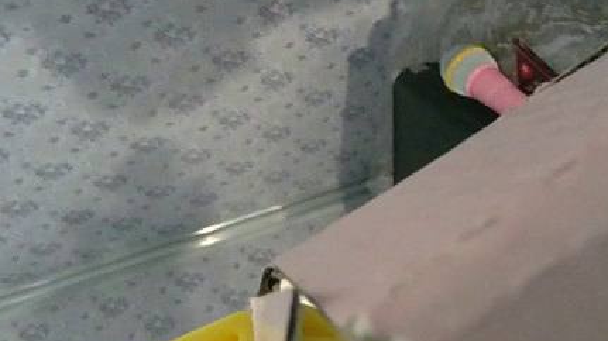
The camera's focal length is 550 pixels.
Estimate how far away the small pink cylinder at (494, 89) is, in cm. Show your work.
Physical size: about 3.1 cm
Edge pixels: (482, 102), (506, 78)
Apparent size = sqrt((506 - 482)^2 + (102 - 78)^2) = 34 px
Depth = focal length * physical size / apparent size = 550 * 3.1 / 34 = 50.1 cm
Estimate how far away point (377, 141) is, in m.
0.929
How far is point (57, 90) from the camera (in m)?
0.655
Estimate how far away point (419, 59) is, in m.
0.709
